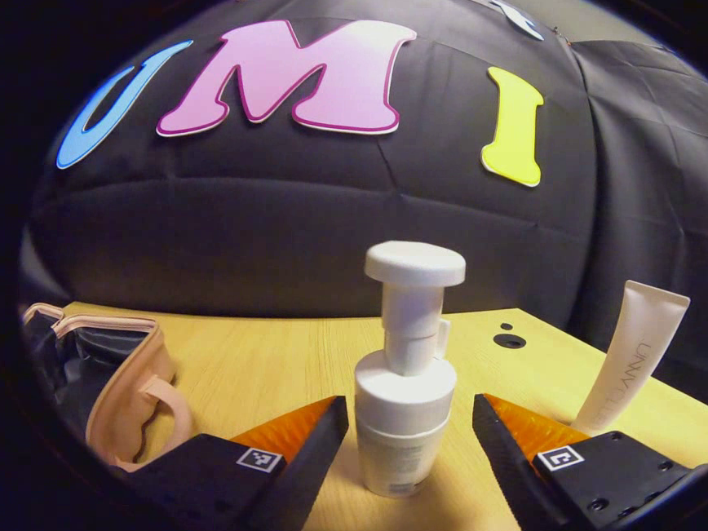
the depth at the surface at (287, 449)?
8.2 centimeters, roughly.
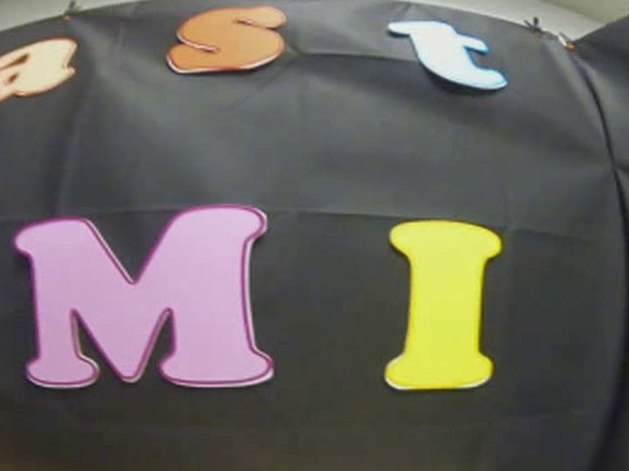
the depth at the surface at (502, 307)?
62.1 centimeters, roughly.
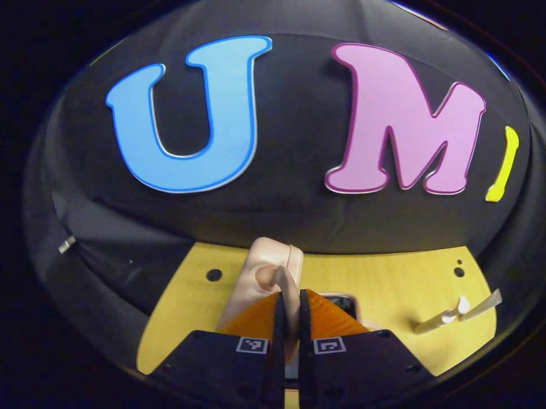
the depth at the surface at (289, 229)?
44.6 centimeters, roughly.
